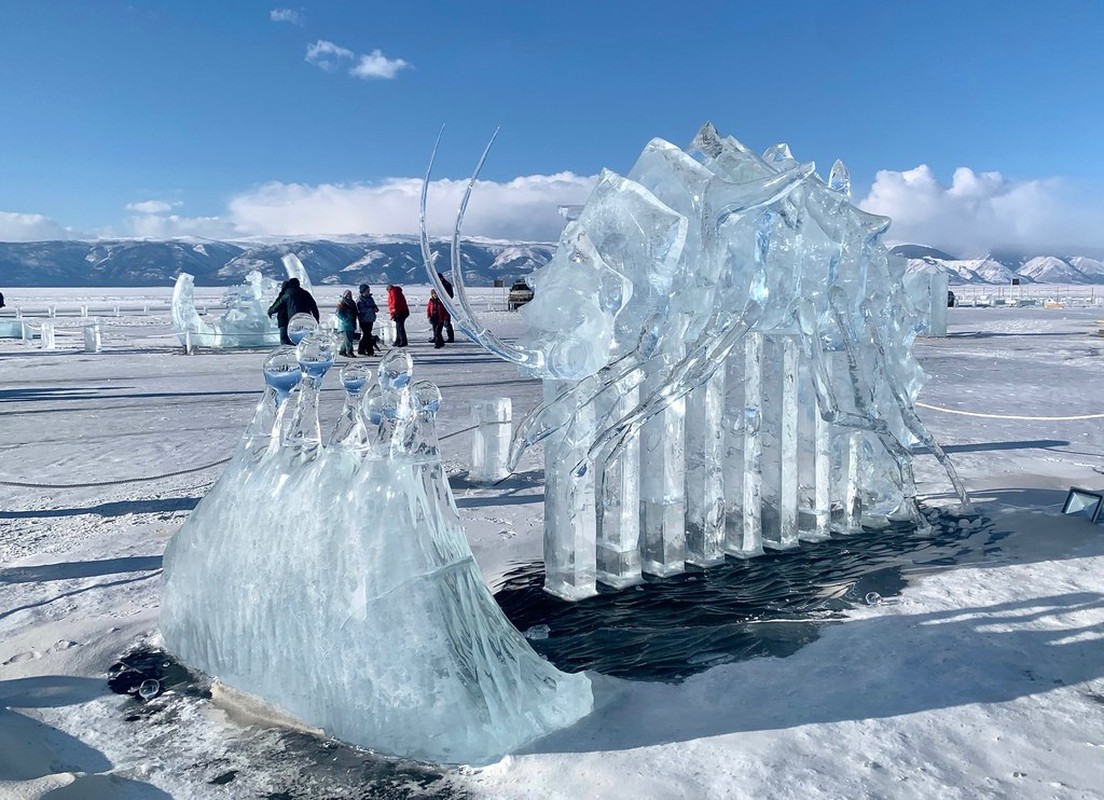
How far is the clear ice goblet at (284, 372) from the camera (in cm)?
335.5
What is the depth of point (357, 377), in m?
3.32
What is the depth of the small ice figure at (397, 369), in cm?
314.8
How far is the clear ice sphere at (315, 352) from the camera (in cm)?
330.3
